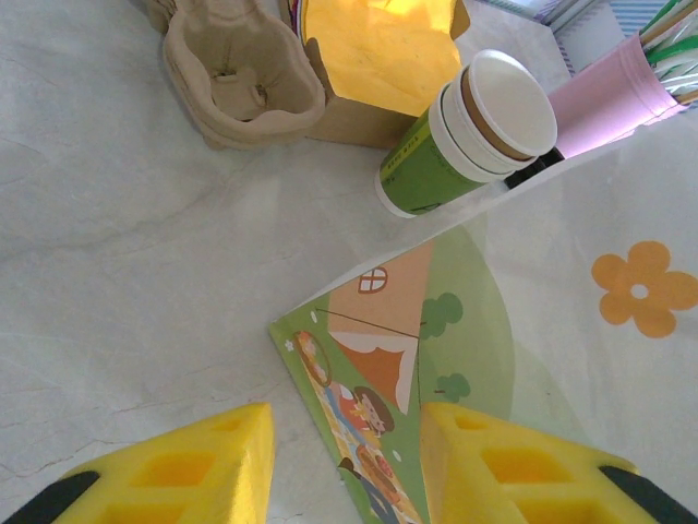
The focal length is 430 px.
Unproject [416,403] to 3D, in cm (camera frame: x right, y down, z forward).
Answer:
(3.5, 6.8, 20.7)

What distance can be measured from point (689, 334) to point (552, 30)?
85.4cm

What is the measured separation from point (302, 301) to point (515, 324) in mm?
203

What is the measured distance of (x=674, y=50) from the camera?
43.3 centimetres

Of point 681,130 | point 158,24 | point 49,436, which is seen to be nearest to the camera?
point 681,130

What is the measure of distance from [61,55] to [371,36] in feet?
0.88

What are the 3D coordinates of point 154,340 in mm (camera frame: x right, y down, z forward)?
(-120, 49, 272)

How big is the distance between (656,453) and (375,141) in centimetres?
34.3

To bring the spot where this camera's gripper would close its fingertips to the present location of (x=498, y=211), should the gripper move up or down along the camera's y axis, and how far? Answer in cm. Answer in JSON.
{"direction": "up", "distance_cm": 5.3}

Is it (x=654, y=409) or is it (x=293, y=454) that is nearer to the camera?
(x=654, y=409)

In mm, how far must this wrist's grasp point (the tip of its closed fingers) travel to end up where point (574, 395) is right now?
88

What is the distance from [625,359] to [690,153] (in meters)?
0.06

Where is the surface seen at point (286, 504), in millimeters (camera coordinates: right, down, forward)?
(-37, 159, 280)

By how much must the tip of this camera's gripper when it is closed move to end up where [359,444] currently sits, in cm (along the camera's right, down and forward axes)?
(1.0, 7.9, 17.6)

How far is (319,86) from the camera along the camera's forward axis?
0.33 meters

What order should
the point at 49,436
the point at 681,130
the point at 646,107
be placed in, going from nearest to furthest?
the point at 681,130
the point at 49,436
the point at 646,107

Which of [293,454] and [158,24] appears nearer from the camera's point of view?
[293,454]

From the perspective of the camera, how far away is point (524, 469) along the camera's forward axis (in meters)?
0.07

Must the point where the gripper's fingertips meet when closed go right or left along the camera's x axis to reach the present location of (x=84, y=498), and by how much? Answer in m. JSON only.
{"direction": "left", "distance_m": 0.036}

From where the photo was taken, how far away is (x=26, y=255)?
25.2 cm

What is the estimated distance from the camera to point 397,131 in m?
0.41

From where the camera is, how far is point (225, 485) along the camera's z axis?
6.0 cm

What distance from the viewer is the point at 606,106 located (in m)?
0.49

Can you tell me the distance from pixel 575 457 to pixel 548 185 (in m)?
0.09

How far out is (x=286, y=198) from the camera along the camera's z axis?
356 millimetres

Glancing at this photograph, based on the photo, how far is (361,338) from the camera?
22.9 cm

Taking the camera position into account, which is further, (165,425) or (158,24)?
(158,24)
